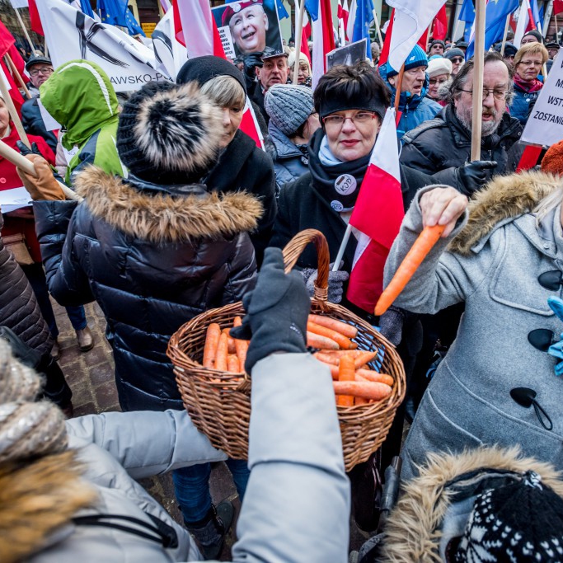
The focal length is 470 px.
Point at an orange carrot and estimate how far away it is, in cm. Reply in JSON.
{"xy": [408, 267], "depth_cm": 83.0}
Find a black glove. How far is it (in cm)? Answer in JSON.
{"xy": [274, 311], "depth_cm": 70.5}
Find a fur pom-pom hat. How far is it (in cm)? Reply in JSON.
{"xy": [170, 134], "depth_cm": 92.4}
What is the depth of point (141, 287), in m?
1.005
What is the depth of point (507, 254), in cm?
94.5
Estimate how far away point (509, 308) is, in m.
0.930
